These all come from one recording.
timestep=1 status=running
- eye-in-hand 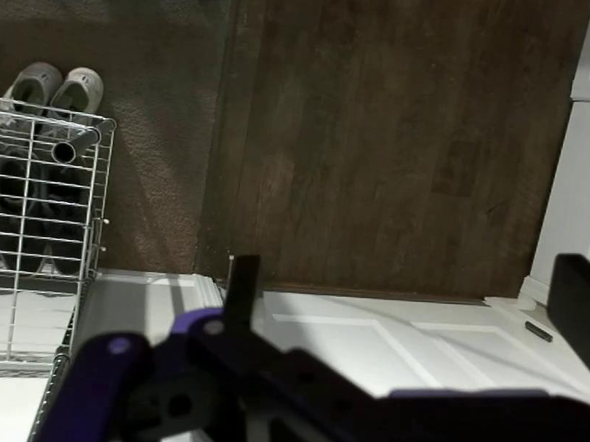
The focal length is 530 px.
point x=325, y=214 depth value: 1.69 m
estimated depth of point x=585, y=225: 1.74 m
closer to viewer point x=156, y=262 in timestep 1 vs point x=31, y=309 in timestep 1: point x=31, y=309 in timestep 1
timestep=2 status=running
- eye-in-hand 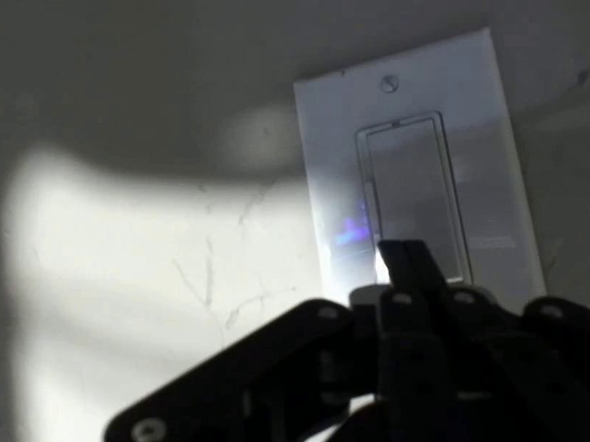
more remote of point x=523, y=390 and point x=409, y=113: point x=409, y=113
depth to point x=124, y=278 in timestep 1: 1.51 m
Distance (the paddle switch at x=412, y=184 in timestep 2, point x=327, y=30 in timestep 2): 0.07 m
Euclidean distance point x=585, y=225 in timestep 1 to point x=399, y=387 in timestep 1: 1.01 m
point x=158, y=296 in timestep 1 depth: 1.41 m
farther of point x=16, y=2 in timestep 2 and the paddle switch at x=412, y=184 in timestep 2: point x=16, y=2 in timestep 2
